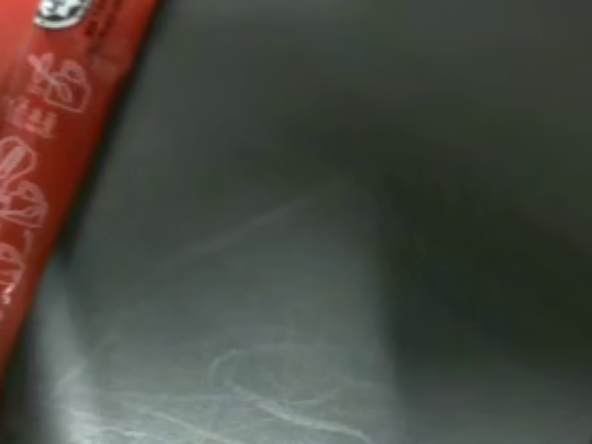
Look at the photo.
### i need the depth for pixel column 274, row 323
3.7 inches

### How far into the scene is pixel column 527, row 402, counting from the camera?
3.7 inches

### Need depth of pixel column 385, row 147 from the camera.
3.4 inches

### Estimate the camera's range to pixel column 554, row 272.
3.5 inches

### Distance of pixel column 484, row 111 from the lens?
3.4 inches

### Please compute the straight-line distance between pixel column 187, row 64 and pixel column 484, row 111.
1.4 inches

